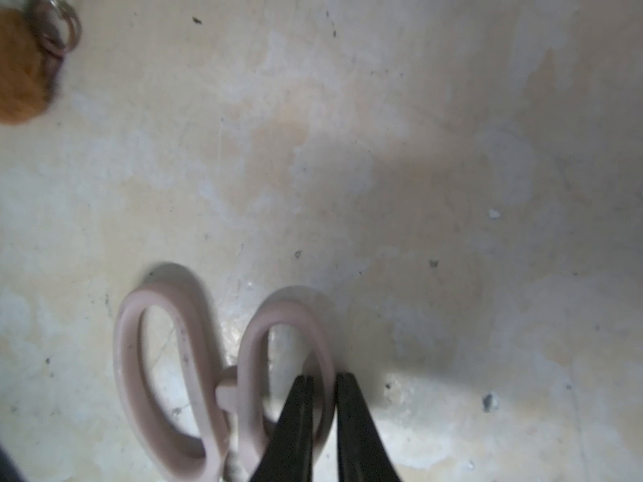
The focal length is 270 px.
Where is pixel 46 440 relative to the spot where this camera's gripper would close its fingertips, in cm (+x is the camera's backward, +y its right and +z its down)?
(-0.2, -9.9, 1.8)

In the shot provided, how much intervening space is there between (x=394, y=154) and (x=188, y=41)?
2.60 inches

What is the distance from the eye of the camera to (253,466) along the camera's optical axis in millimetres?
89

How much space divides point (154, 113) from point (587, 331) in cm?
14.6

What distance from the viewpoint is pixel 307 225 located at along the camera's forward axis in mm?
83

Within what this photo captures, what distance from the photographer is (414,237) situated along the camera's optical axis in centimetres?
8.2

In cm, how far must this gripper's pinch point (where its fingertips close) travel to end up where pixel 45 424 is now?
10.0

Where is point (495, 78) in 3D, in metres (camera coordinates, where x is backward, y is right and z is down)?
(-0.074, 0.048, -0.042)

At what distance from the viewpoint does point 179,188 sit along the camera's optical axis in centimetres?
8.2

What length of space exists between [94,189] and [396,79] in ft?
0.31

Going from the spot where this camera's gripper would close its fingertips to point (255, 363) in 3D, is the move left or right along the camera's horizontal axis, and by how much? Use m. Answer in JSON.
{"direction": "left", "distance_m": 0.021}

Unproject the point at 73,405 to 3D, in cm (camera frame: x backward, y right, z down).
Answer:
(-9.5, -8.7, 5.4)

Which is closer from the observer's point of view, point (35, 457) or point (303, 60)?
point (303, 60)

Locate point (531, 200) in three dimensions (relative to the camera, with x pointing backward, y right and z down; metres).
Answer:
(-0.080, 0.061, -0.011)

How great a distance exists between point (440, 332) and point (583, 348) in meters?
0.04

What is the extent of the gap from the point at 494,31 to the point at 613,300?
83 millimetres

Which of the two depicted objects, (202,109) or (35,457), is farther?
(35,457)

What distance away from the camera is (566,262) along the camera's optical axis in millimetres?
82

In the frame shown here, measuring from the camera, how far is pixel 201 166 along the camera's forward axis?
81mm

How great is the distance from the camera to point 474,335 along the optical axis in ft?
0.28

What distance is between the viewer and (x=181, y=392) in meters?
0.09

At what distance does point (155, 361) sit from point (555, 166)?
5.38 inches

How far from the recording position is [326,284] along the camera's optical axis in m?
0.09

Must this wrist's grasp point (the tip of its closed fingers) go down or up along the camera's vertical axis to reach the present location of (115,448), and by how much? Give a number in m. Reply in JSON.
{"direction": "down", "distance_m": 0.021}
